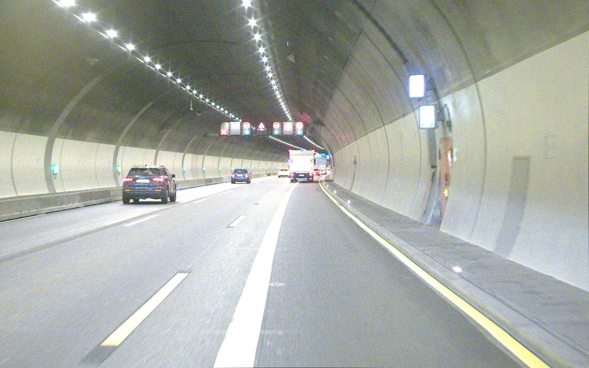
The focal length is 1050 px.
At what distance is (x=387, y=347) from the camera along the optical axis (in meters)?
9.02

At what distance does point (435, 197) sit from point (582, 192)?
520 inches

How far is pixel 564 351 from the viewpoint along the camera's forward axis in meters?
8.62

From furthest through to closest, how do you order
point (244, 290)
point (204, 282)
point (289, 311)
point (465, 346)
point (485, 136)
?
point (485, 136) > point (204, 282) > point (244, 290) > point (289, 311) > point (465, 346)

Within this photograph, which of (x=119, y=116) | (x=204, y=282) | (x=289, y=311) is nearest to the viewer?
(x=289, y=311)

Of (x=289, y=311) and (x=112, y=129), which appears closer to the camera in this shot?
(x=289, y=311)

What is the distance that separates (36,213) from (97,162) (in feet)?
125

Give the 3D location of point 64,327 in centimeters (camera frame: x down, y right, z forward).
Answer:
(131, -204, 943)

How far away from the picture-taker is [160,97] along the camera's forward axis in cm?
7384

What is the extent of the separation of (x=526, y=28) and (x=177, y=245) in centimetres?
770

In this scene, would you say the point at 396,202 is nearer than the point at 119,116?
Yes

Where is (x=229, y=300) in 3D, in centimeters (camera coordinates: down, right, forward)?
(134, -71, 1175)

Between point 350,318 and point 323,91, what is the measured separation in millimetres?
52777

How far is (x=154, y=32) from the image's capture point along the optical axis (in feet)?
164

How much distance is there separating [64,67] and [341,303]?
3786 centimetres

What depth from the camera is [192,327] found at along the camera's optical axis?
9.68 metres

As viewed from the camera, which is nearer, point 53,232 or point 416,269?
point 416,269

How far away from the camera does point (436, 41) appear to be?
22529 millimetres

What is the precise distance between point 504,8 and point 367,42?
16123 millimetres

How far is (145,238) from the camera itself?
2089cm

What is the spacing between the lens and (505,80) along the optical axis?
17.7 meters

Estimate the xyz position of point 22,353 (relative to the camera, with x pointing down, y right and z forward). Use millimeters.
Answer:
(1323, -2076, 8071)

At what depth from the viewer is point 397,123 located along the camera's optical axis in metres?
37.7
